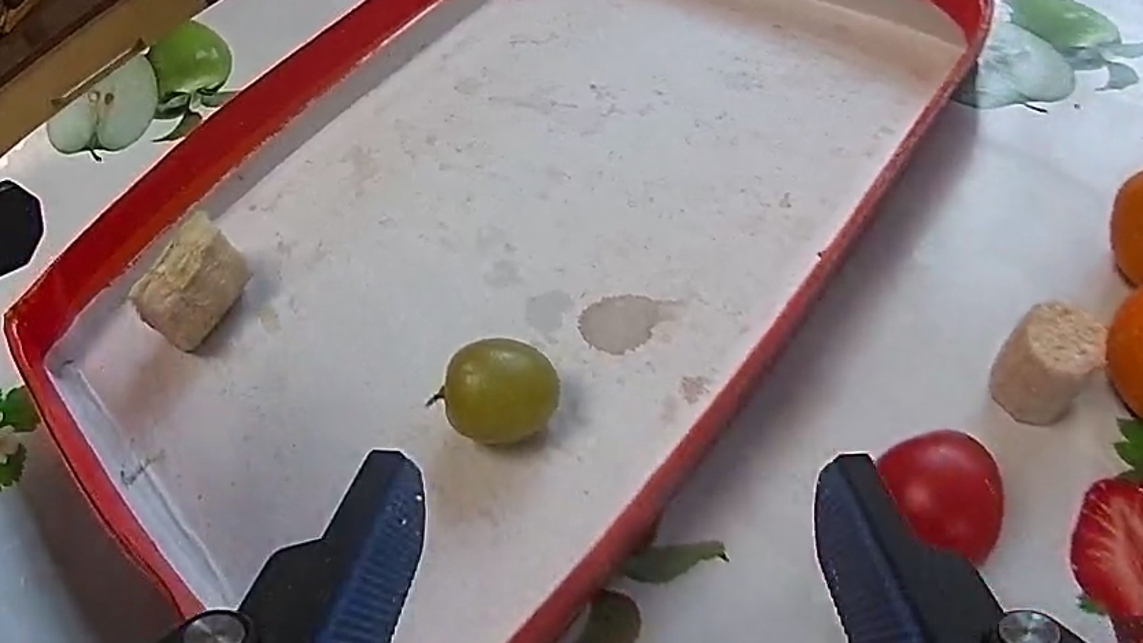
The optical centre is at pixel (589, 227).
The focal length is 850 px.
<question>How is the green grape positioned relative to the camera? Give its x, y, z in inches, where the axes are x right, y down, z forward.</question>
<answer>(-1.0, 1.2, 7.6)</answer>
